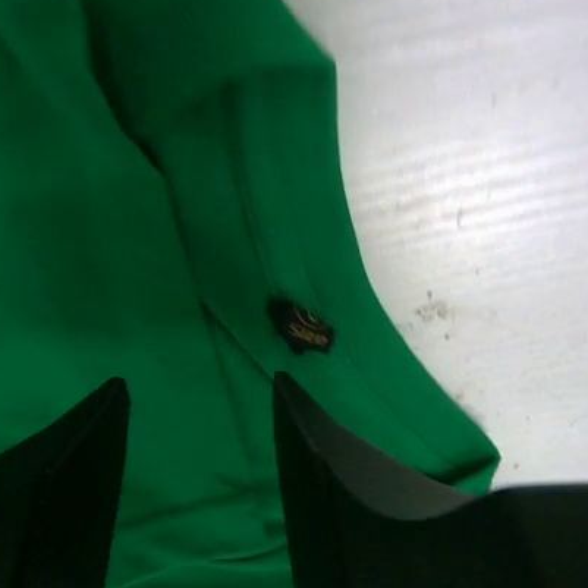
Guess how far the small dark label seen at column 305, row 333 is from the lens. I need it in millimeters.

162 millimeters

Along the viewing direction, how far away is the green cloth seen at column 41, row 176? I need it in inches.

5.7 inches

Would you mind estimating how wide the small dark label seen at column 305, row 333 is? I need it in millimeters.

10 millimeters

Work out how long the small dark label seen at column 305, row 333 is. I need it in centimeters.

2.1 centimeters

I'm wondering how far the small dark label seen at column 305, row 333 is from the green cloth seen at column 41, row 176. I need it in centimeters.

8.2 centimeters

